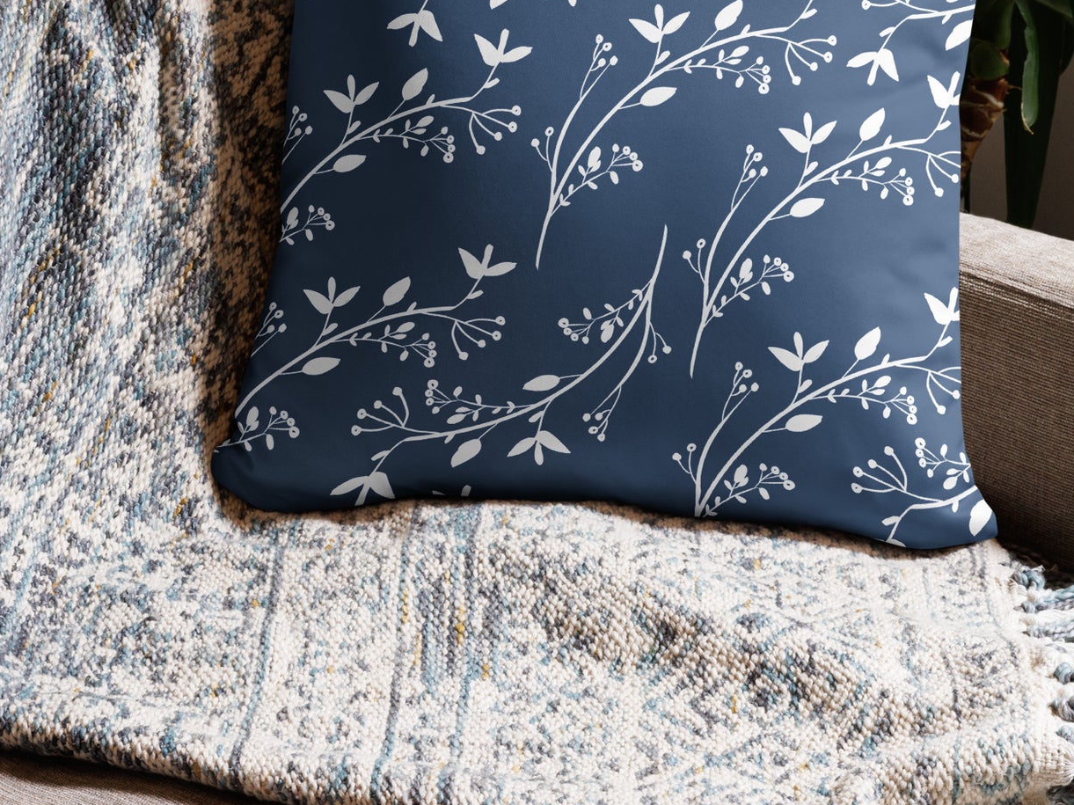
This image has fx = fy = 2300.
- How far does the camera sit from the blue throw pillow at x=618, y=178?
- roughly 1.440 m
